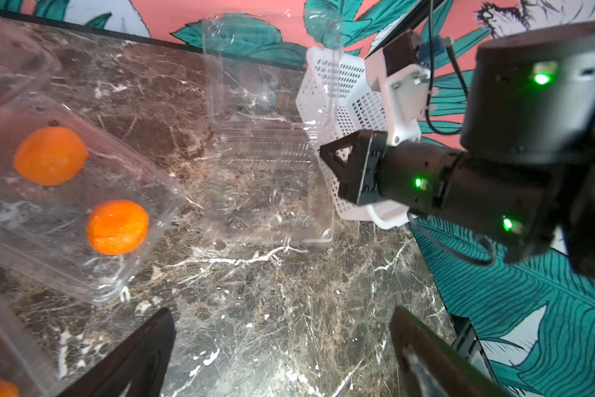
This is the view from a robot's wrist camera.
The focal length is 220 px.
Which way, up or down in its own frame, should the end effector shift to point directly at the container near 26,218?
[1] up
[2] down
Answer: 2
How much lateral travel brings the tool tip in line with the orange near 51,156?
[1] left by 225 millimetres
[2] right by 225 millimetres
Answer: 1
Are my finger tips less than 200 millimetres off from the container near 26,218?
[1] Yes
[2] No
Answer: 2
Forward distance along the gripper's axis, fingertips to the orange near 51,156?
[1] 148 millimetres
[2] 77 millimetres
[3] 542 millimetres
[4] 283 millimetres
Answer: 1
